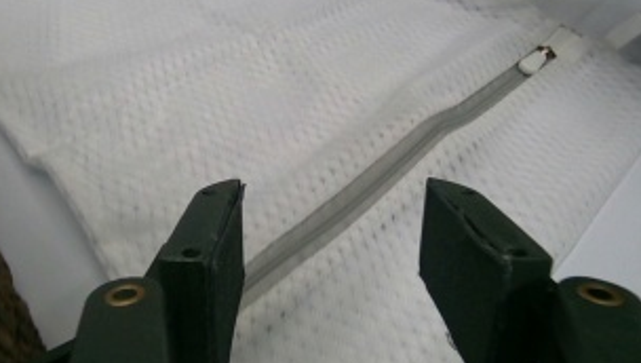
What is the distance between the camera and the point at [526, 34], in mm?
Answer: The camera is 289 mm from the point at [526, 34].
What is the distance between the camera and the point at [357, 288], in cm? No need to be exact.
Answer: The camera is 17 cm from the point at [357, 288].
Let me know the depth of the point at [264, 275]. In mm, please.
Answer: I'd estimate 169 mm.
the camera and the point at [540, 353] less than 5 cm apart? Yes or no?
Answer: No
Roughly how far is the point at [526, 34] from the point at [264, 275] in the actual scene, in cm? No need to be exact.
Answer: My estimate is 23 cm.
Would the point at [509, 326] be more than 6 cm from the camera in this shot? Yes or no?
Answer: Yes
